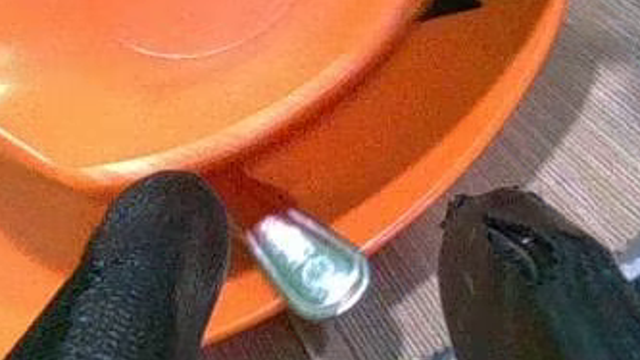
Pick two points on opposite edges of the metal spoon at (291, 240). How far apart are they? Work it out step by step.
True size ≈ 1.8 cm
Edge pixels: (265, 276), (310, 216)
Size in pixels = √((310 - 265)² + (276 - 216)²) = 75 px
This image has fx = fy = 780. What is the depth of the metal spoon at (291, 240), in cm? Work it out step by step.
Depth = focal length · true size / size in pixels = 780 · 1.8 / 75 = 18.7 cm
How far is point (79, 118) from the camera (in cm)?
20.8
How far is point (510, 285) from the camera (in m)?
0.08
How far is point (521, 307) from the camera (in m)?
0.07
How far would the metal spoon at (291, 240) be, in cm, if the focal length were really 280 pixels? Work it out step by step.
Depth = focal length · true size / size in pixels = 280 · 1.8 / 75 = 6.7 cm
